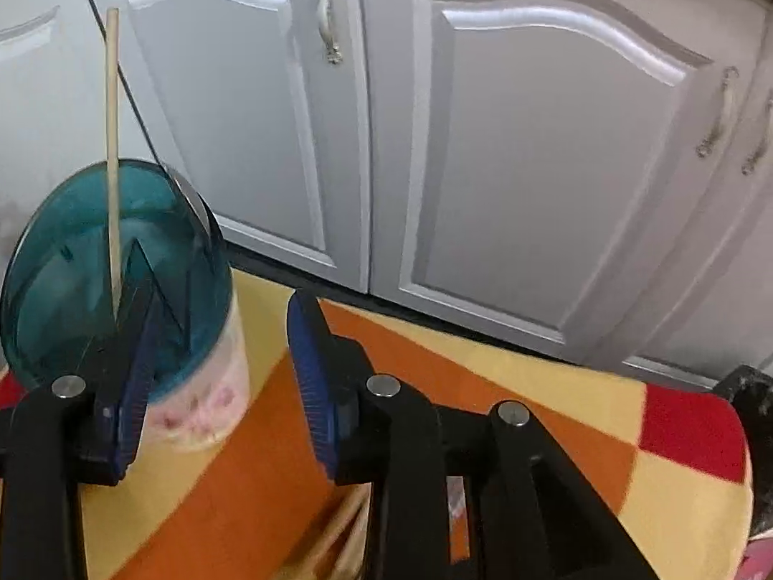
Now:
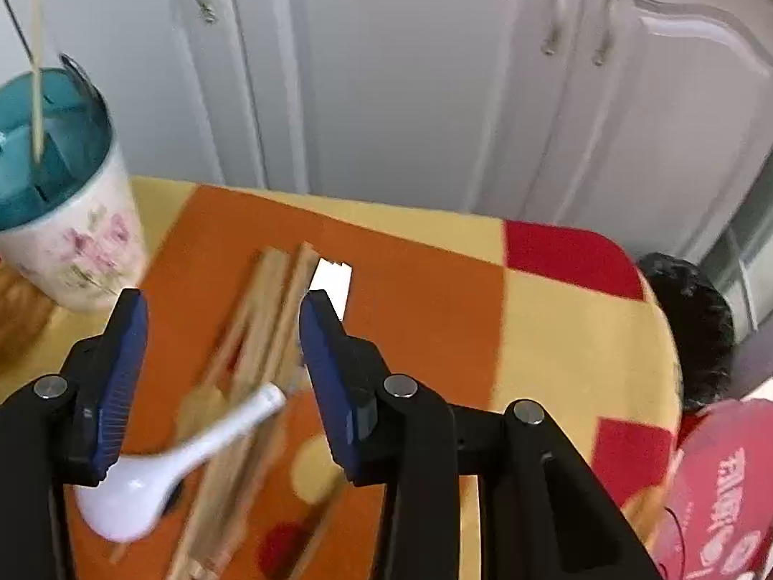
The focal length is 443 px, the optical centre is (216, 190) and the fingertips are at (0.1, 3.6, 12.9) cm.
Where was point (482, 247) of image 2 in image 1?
[618, 421]
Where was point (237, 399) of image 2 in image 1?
out of view
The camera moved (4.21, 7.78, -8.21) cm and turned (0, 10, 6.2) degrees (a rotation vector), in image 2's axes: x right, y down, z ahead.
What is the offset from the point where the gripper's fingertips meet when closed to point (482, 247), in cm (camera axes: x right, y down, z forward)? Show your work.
Match in image 1: (618, 421)
Lens distortion: too large to triangulate
Depth ≈ 28.3 cm
Right of the camera ≈ 19.6 cm
Down from the camera ≈ 4.2 cm
From the fingertips = (right, down, depth) - fingertips = (19.6, 4.2, 28.3) - (0.1, 3.6, 12.9) = (19.5, 0.6, 15.4) cm
Between the fingers? no
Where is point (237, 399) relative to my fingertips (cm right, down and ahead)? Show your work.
Match in image 1: out of view, so can't triangulate
Depth ≈ 24.6 cm
Right of the camera ≈ 1.3 cm
Down from the camera ≈ 12.6 cm
From the fingertips = (right, down, depth) - fingertips = (1.3, 12.6, 24.6) - (0.1, 3.6, 12.9) = (1.2, 9.0, 11.7) cm
Between the fingers? no
